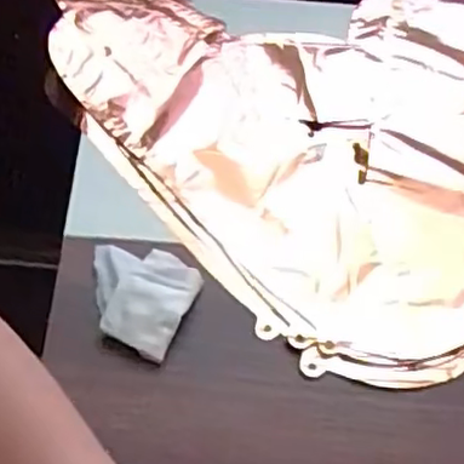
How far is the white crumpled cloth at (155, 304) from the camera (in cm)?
46.0
